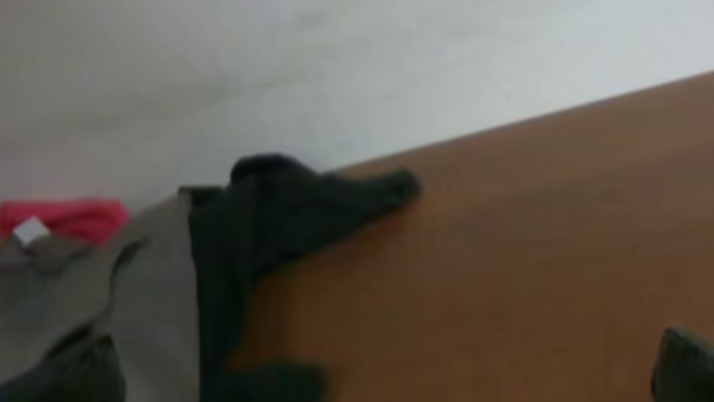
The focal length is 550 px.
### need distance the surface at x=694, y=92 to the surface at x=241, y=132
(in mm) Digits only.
491

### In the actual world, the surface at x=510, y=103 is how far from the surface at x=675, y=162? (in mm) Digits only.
196

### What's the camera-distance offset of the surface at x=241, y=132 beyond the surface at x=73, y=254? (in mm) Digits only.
119

